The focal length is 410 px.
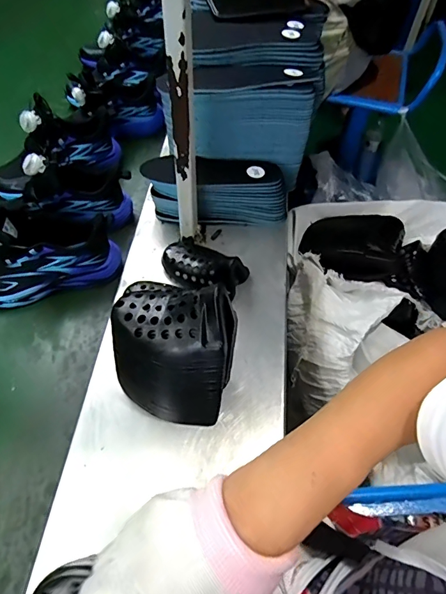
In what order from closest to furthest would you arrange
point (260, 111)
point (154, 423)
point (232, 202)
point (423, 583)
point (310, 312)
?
point (423, 583) < point (154, 423) < point (260, 111) < point (232, 202) < point (310, 312)

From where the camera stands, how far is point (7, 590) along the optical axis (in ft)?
1.328

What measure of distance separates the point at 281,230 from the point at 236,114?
0.186 m

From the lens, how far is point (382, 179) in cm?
135.1

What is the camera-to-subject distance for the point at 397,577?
0.243 m

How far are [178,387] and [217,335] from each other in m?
0.082

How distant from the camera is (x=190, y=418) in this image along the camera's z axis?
47.2cm

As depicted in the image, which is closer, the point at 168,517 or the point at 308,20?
the point at 168,517

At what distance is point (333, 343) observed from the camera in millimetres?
669

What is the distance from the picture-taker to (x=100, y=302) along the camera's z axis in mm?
601

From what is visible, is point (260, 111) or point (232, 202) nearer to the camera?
point (260, 111)

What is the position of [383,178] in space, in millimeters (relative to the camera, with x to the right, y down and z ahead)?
(521, -386, 1349)

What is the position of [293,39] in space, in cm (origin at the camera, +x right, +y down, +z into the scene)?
(10.5, -38.4, 61.9)

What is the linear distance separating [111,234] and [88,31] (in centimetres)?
190.5

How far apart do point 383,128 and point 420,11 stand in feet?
3.692

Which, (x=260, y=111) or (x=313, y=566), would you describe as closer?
(x=313, y=566)

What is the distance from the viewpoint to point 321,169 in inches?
42.04

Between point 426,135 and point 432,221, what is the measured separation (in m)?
1.999

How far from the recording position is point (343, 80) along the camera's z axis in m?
1.134

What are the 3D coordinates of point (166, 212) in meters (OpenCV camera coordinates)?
(-0.090, -0.134, 0.656)

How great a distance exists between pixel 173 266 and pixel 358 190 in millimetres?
657

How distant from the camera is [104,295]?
1.987 feet

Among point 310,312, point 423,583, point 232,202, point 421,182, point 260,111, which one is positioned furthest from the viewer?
point 421,182
